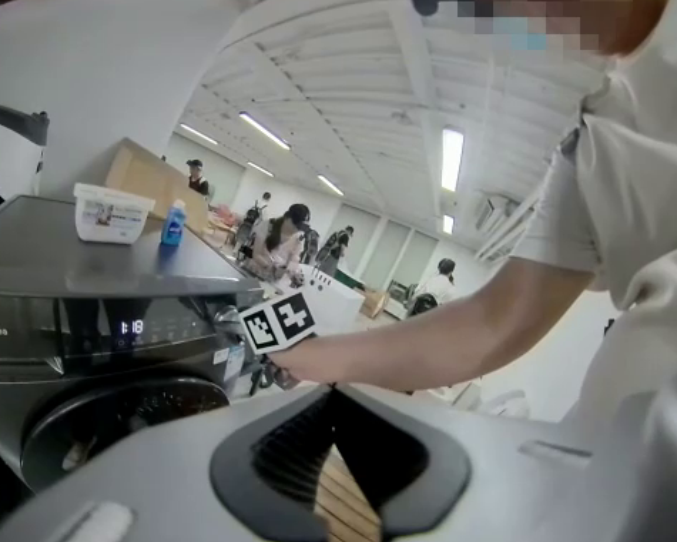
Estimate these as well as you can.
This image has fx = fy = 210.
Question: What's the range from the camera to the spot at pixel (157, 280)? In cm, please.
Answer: It's 29.1 cm away.

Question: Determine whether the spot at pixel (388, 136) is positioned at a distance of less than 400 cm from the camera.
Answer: yes

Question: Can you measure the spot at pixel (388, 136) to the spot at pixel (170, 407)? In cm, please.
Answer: 336.6 cm

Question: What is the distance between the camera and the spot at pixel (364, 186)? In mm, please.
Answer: Close to 4897 mm.

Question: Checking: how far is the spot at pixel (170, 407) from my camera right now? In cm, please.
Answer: Approximately 28.1 cm.

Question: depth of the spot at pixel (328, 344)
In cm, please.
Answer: It's roughly 27.9 cm from the lens.

